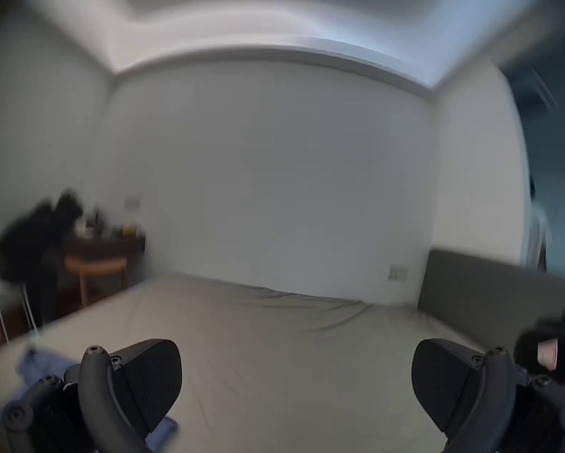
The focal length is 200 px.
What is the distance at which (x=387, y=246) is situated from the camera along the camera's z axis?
1414 millimetres

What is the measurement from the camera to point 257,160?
4.521ft

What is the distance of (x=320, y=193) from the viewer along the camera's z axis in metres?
1.394

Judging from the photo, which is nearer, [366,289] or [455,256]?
[455,256]

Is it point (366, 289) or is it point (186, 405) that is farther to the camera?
point (366, 289)

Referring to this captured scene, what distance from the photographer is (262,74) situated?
1347 mm

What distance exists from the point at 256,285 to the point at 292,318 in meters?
0.499

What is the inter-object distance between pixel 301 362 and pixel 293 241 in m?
0.862

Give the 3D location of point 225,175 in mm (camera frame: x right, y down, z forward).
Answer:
(-399, -361, 1378)

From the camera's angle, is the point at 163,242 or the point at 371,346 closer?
the point at 371,346

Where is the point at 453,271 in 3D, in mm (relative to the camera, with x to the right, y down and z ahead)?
(1125, 278, 1011)

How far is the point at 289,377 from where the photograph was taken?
542mm

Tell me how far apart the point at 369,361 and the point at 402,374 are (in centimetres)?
15.7

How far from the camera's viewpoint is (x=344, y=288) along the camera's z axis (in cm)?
141.9

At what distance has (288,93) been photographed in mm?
1360

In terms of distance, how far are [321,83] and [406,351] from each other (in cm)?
188.7

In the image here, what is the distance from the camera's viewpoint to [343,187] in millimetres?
1395

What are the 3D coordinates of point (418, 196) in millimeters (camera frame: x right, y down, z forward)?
(1089, -260, 1406)

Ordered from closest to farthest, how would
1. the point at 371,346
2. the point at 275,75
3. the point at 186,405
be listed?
1. the point at 186,405
2. the point at 371,346
3. the point at 275,75

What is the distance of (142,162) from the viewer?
1.365 metres

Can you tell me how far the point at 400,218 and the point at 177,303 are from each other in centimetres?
157.0

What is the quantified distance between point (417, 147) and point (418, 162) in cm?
13.0

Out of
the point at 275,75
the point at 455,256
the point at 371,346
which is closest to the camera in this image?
the point at 371,346
